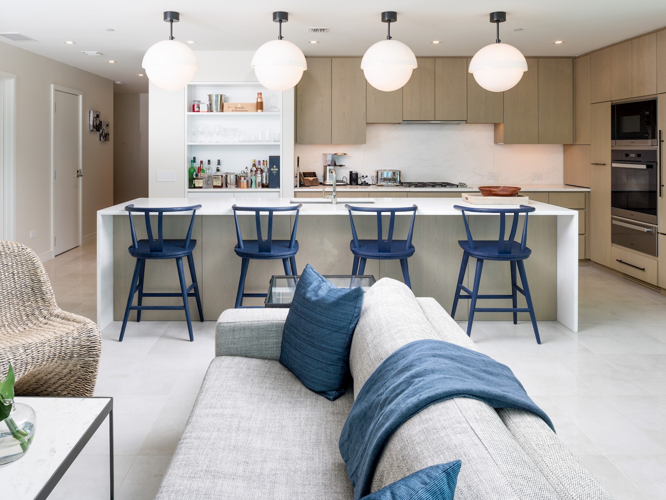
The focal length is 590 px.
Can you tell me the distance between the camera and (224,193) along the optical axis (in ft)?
20.4

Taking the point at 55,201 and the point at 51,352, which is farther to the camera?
the point at 55,201

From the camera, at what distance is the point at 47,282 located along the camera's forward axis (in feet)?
9.56

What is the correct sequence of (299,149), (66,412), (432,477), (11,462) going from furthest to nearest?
(299,149)
(66,412)
(11,462)
(432,477)

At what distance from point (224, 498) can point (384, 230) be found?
10.2 feet

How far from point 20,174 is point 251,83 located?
2577 millimetres

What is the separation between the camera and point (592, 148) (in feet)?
20.9

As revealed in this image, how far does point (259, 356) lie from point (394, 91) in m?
4.82

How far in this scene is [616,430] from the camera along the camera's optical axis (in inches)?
104

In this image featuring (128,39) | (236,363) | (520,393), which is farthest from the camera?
(128,39)

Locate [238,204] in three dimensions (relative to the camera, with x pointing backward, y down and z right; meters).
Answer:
(-4.03, -0.32, -0.65)

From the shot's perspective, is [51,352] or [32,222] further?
[32,222]

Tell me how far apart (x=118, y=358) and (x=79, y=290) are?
1.98 meters

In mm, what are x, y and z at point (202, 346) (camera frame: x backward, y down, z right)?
(-3770, 622, -840)

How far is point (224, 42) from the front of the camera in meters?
5.63

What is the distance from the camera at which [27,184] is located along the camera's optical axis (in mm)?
6174

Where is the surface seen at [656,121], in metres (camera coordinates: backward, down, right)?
(-5.28, -1.13, 2.84)

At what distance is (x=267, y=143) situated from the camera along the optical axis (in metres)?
6.19

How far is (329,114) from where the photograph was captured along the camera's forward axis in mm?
6424

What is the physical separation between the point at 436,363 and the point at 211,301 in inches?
126

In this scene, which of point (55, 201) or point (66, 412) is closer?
point (66, 412)

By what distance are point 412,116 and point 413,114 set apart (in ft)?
0.05

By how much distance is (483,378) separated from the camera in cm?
128
